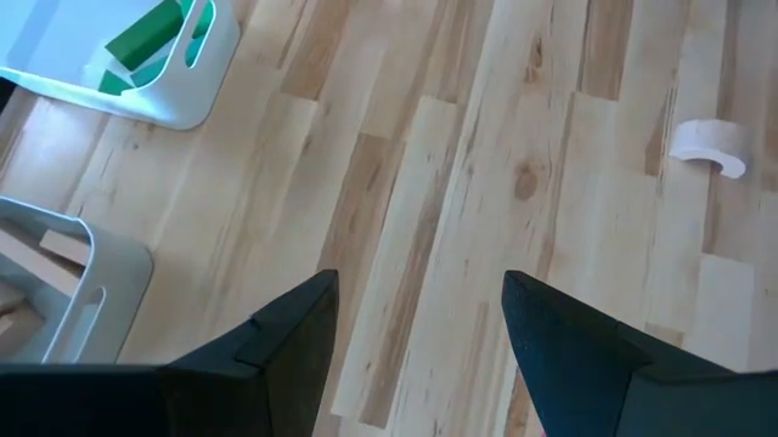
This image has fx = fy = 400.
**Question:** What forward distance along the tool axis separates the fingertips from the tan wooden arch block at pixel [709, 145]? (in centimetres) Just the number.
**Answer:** 22.9

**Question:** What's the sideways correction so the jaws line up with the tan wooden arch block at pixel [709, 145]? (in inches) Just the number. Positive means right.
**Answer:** 9.9

